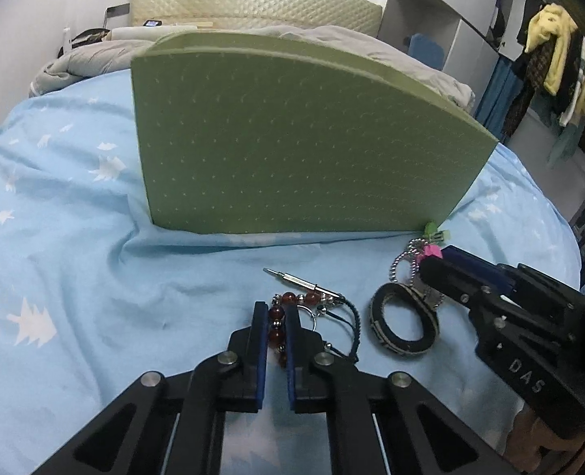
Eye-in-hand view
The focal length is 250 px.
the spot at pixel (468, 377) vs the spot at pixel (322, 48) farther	the spot at pixel (322, 48)
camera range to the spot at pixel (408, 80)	8.5in
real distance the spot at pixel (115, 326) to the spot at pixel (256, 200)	4.1in
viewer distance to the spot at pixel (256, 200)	5.4in
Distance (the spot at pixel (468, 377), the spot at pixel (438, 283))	2.8in
